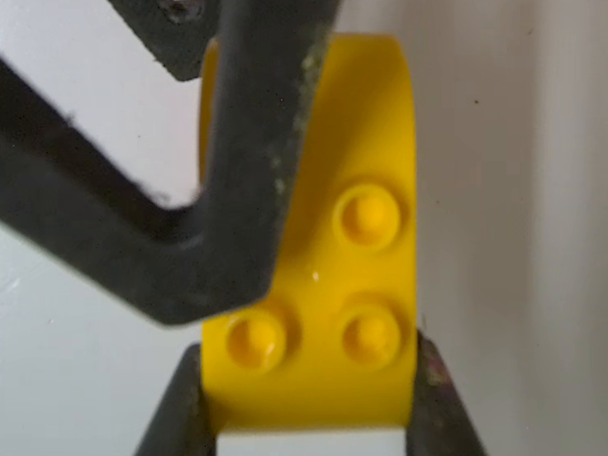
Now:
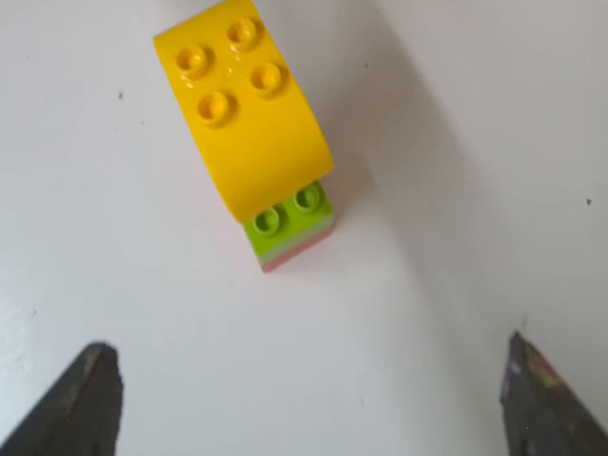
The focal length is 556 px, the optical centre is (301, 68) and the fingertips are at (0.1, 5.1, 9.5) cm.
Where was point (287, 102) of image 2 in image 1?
[381, 373]
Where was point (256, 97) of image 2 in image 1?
[337, 353]
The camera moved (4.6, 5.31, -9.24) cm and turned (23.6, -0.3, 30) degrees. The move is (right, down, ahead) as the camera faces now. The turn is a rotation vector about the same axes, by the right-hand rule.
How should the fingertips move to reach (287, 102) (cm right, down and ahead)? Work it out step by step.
In image 1: (381, 373)
Lens distortion: small
Without the rotation = (381, 373) rotated by (-23.6, 0.3, -30) degrees = (686, 639)
Disparity in y = 639 − 102 = 537 px
Pixels from centre = 639 − 68 = 571 px
Depth = (focal length × move down − pixels from centre × move ahead) ÷ disparity = (556 × 5.31 − 571 × (-9.24)) ÷ 537 = (2952.36 − (-5276.04)) ÷ 537 = 8228.4 ÷ 537 = 15.3 cm
Right of the camera = (x − centre x) × depth ÷ focal length = (287 − 301) × 15.3 ÷ 556 = -0.4 cm
Down from the camera = (y − centre y) × depth ÷ focal length = (102 − 68) × 15.3 ÷ 556 = 0.9 cm
From the fingertips = (right, down, depth) − fingertips = (-0.4, 0.9, 15.3) − (0.1, 5.1, 9.5) = (-0.5, -4.2, 5.8) cm
Between the fingers? no
